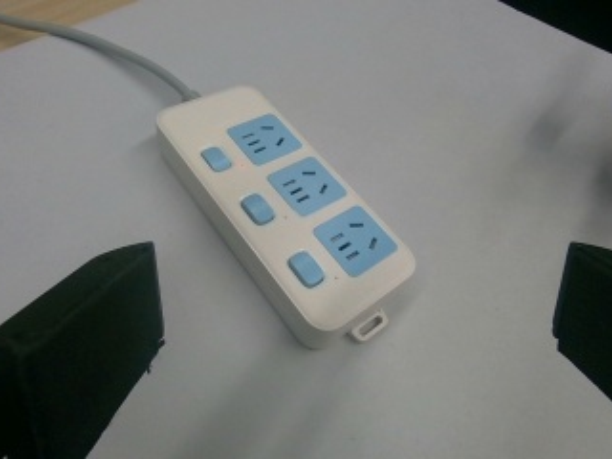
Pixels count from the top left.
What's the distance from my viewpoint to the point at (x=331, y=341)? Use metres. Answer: 0.206 metres
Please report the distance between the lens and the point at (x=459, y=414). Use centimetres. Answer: 20.4 centimetres
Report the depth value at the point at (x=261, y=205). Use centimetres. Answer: 21.8 centimetres
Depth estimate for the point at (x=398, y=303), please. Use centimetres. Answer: 23.5 centimetres
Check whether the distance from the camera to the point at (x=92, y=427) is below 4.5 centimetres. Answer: nope
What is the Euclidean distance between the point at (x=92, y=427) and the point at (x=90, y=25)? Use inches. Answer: 14.0 inches
